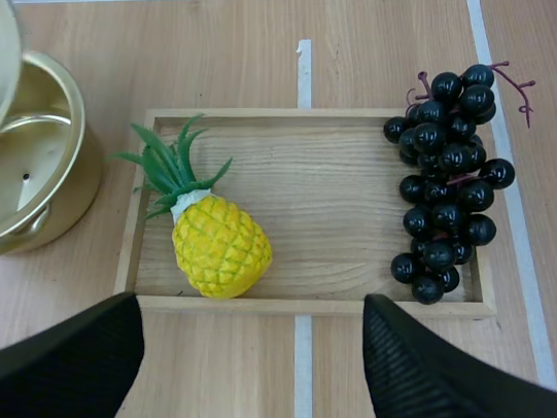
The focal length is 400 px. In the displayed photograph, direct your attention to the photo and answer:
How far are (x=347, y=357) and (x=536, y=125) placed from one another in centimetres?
24.7

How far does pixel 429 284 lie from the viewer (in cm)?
25.3

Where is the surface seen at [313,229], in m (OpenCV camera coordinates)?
(0.027, 0.015, 0.303)

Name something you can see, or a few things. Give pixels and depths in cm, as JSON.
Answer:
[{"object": "pot", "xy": [27, 158], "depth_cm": 35.4}, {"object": "wooden tray", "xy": [325, 183], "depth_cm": 31.4}, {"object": "pineapple", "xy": [220, 245], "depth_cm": 24.5}, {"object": "grapes", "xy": [447, 188], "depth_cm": 26.2}]

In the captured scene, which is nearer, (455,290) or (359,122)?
(455,290)

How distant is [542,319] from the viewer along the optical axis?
27.2cm

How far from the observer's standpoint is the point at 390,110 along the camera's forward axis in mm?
315

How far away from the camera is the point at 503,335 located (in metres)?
0.27

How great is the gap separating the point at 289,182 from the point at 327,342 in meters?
0.12

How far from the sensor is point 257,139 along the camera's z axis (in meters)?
0.33

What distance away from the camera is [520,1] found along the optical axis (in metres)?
0.36

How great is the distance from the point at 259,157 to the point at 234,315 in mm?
126

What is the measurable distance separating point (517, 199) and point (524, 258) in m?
0.05

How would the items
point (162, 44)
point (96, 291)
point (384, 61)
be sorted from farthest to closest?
point (162, 44)
point (384, 61)
point (96, 291)

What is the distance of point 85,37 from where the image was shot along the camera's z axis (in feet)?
1.31

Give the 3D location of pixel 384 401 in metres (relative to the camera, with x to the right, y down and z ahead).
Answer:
(0.025, 0.045, 0.093)

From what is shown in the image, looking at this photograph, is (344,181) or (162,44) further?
(162,44)

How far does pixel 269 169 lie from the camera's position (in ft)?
1.06
